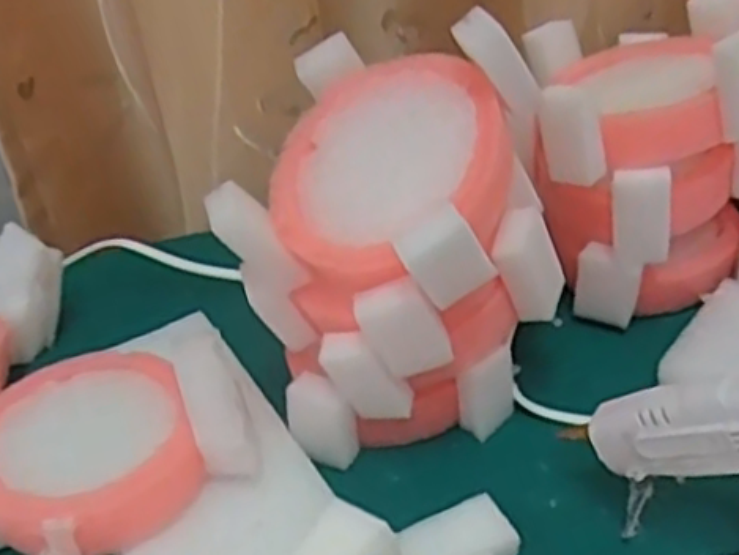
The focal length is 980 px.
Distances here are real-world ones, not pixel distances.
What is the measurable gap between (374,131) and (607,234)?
0.439 ft

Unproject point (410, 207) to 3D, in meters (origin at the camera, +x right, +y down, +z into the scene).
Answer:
(0.016, -0.028, 0.386)

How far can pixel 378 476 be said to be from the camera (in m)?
0.448

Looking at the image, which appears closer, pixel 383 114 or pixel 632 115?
pixel 383 114

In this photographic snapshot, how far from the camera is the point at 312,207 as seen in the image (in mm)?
405

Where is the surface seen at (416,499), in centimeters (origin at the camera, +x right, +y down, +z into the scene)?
(2.1, 9.9, 43.7)

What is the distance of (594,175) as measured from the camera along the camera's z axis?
17.45 inches

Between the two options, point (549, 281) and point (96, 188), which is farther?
point (96, 188)

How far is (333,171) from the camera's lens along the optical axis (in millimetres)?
408

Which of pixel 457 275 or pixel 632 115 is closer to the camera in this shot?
pixel 457 275

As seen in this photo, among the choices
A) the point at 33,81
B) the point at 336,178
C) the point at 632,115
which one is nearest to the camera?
the point at 336,178

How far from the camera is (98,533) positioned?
0.394 m

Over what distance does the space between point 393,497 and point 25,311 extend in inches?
8.55

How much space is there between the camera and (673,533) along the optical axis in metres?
0.397

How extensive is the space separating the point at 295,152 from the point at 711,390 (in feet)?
0.640

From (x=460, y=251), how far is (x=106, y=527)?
0.179m

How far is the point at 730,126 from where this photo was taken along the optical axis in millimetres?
429

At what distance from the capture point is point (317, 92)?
0.431m

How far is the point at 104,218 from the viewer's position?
2.223 feet

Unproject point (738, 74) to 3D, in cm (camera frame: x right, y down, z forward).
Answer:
(15.9, -8.7, 41.6)

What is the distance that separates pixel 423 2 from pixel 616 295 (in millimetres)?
266

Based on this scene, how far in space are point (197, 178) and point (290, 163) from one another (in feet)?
0.585

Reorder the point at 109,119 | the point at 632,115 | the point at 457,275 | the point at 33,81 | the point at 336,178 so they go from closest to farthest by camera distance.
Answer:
1. the point at 457,275
2. the point at 336,178
3. the point at 632,115
4. the point at 33,81
5. the point at 109,119
